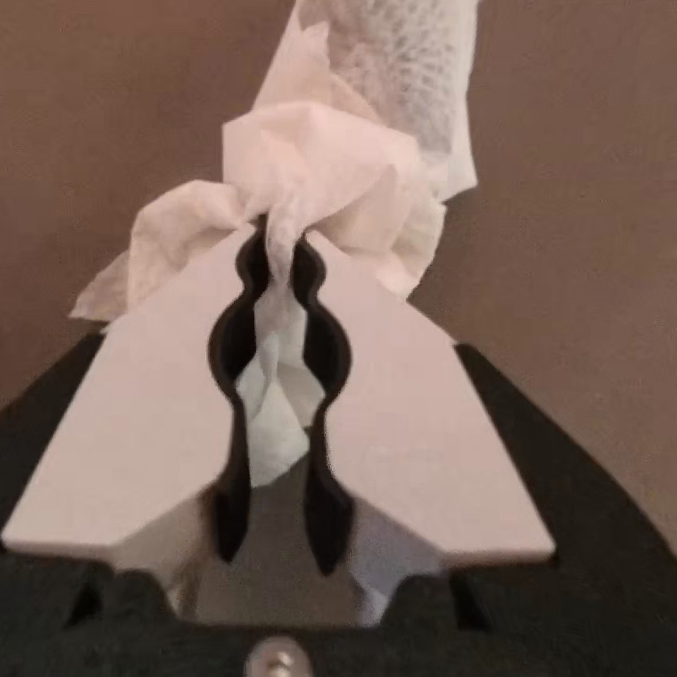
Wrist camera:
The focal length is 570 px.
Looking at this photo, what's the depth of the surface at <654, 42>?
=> 163 mm
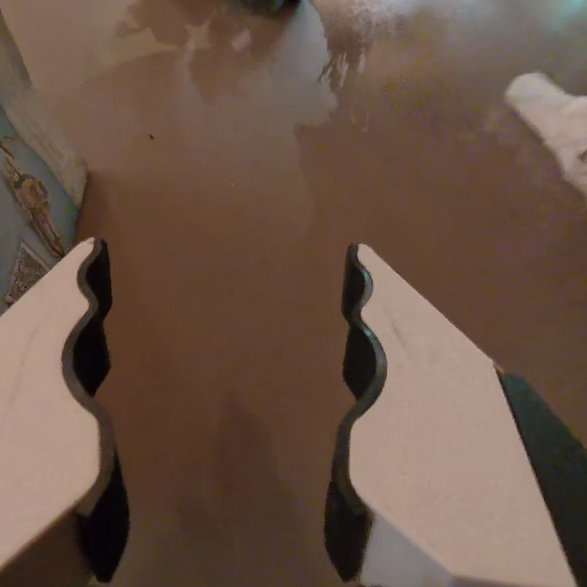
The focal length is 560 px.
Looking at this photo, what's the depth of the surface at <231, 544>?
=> 202 mm
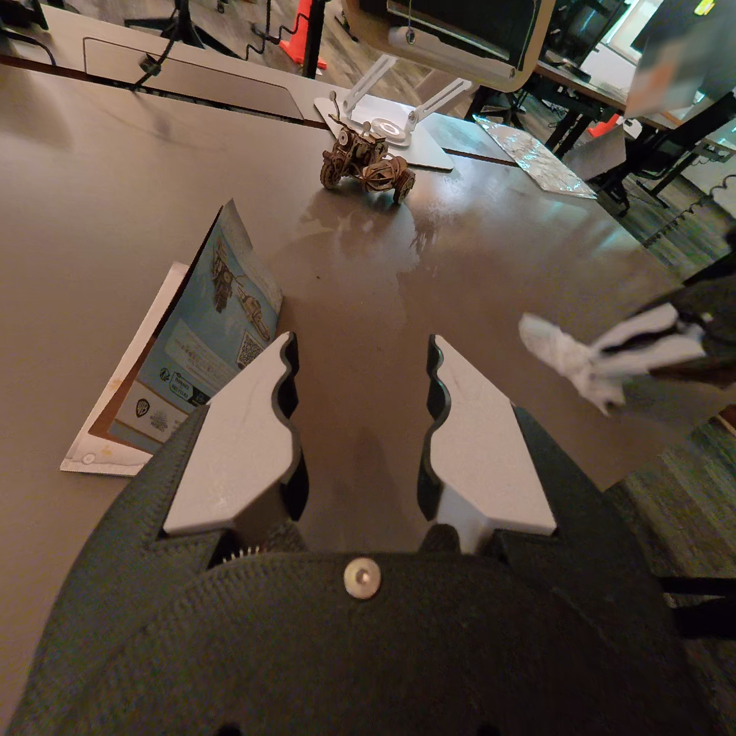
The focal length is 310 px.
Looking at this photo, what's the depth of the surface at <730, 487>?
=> 1494 mm
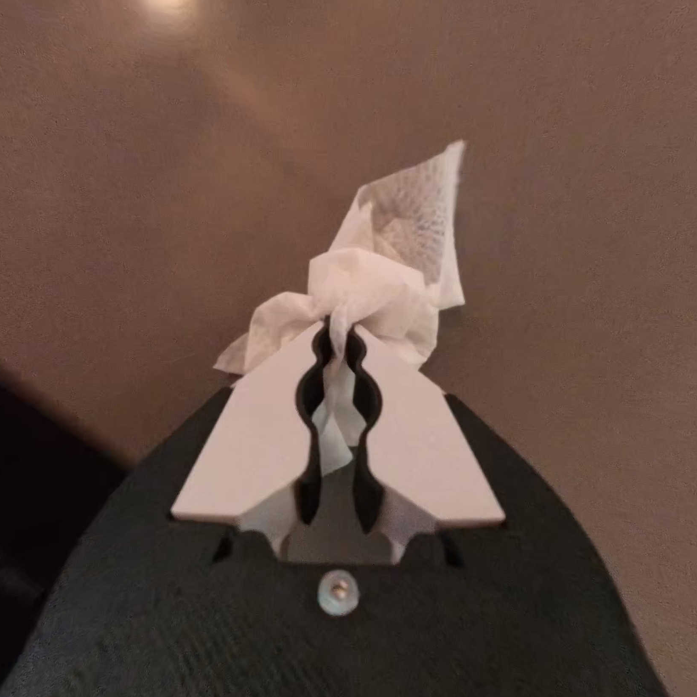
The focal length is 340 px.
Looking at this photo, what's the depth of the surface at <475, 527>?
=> 63 mm
